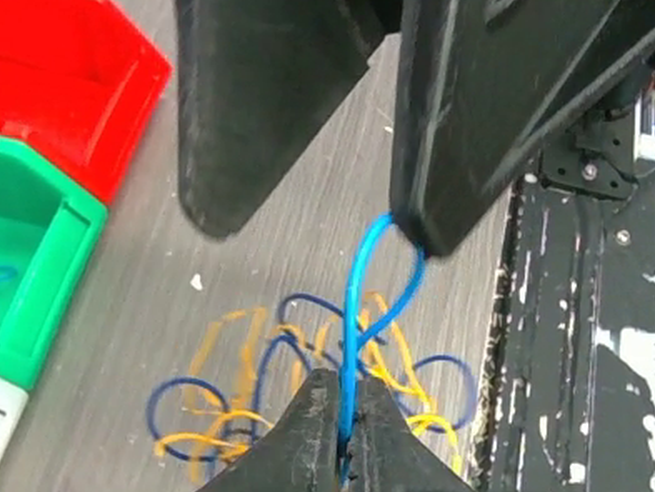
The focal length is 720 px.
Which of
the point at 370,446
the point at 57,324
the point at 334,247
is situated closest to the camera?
the point at 370,446

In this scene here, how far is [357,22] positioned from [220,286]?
30.4 cm

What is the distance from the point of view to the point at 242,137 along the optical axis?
6.04 inches

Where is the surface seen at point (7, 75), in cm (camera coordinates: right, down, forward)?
(-22.6, -11.9, 52.5)

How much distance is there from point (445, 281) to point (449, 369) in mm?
63

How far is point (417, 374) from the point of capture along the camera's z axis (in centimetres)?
44.8

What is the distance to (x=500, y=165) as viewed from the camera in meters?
0.115

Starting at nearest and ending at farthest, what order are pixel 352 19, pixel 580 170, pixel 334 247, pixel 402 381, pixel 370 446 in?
pixel 370 446, pixel 352 19, pixel 402 381, pixel 334 247, pixel 580 170

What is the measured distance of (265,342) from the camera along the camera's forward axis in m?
0.449

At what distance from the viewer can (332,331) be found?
0.457 m

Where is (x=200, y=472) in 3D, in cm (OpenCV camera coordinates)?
(-7.2, 13.0, 40.6)

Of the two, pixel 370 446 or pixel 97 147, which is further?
pixel 97 147

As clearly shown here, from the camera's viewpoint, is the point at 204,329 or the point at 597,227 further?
the point at 597,227

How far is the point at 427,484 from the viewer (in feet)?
0.275

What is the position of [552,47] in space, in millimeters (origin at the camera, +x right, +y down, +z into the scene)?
(38, -34, 124)

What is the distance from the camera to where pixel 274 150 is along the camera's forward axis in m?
0.160

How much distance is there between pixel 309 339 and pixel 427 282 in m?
0.090

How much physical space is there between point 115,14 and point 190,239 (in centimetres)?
14.9

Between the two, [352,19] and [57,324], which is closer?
[352,19]

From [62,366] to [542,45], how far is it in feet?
1.237

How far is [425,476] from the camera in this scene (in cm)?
8.7

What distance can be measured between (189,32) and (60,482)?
32.6cm

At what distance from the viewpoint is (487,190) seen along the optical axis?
11.2 cm
